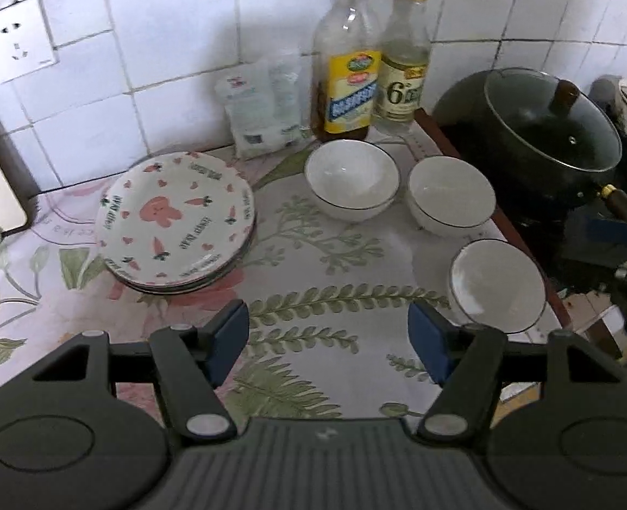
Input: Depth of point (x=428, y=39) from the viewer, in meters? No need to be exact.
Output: Its depth is about 0.49 m.
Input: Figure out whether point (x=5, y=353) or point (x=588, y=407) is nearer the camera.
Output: Closer: point (x=588, y=407)
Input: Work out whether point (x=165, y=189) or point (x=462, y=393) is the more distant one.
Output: Farther: point (x=165, y=189)
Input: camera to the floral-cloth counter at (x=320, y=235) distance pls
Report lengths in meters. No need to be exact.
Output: Roughly 0.50 m.
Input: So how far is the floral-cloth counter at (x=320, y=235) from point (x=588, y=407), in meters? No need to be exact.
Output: Estimated: 0.45 m.
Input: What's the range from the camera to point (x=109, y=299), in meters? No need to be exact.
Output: Estimated at 0.44 m.
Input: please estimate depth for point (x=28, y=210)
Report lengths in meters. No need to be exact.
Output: I'd say 0.49 m.
